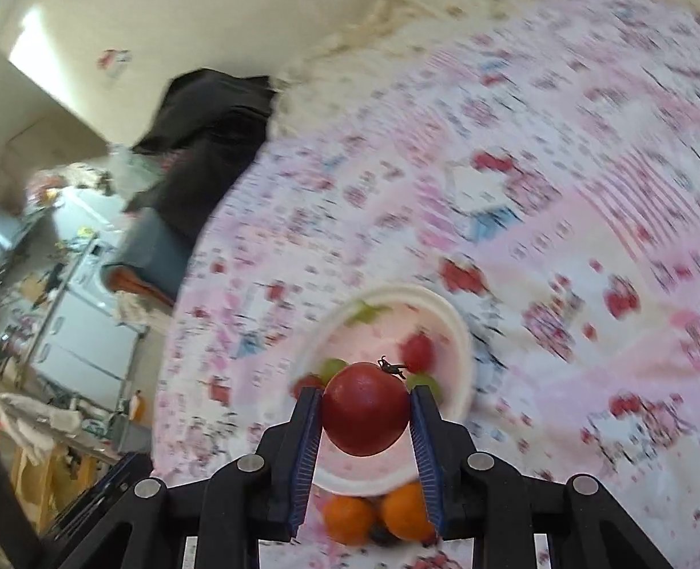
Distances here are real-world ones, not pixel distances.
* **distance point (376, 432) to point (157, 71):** 177.1 cm
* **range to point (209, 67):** 127.1 cm
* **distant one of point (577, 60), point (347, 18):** Point (347, 18)
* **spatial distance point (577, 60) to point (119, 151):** 131.3 cm
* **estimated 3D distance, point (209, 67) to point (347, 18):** 63.6 cm
